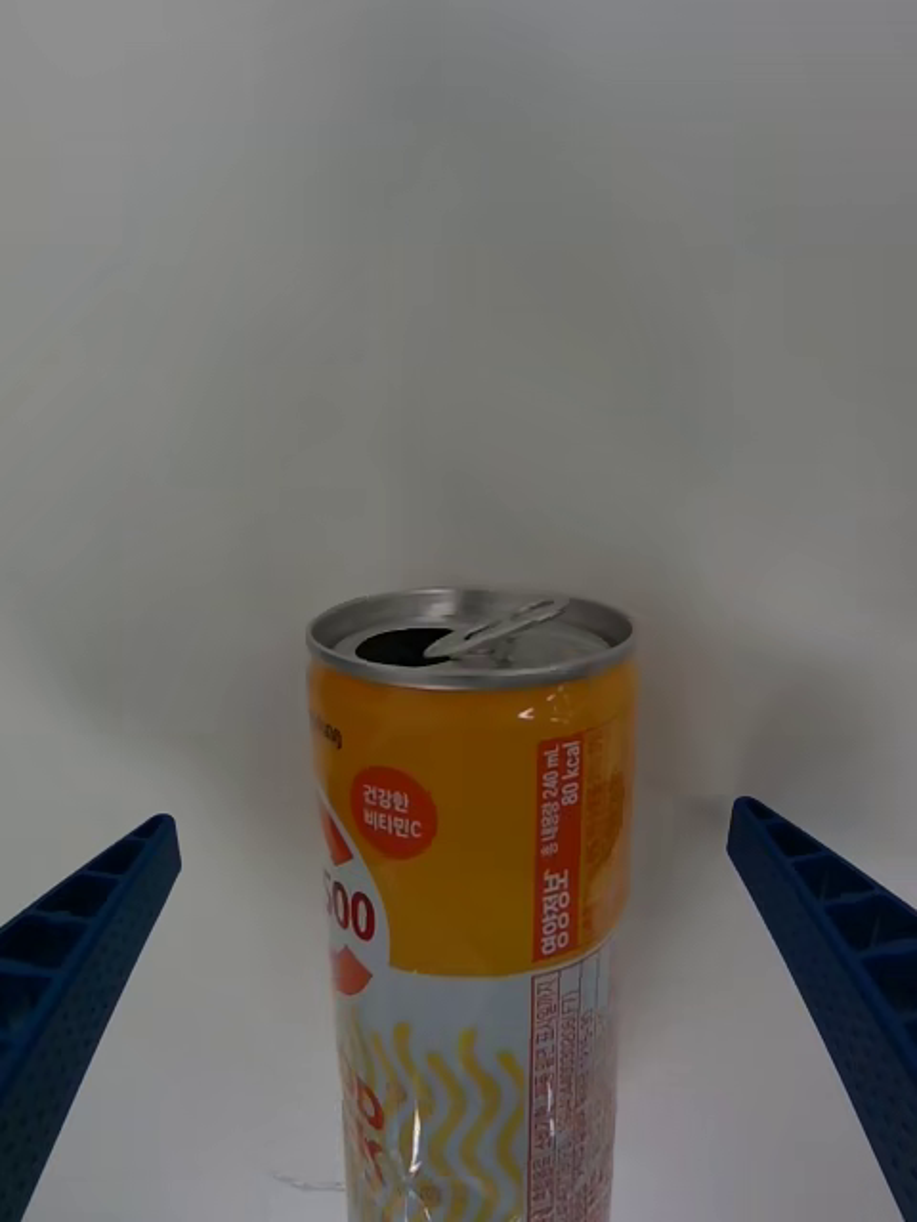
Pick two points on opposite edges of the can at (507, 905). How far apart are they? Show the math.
True size ≈ 4.6 cm
Endpoints: (327, 905), (621, 905)
Size in pixels = 621 - 327 = 294 px
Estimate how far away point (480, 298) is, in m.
0.13
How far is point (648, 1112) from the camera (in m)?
0.16
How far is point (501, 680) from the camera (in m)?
0.10
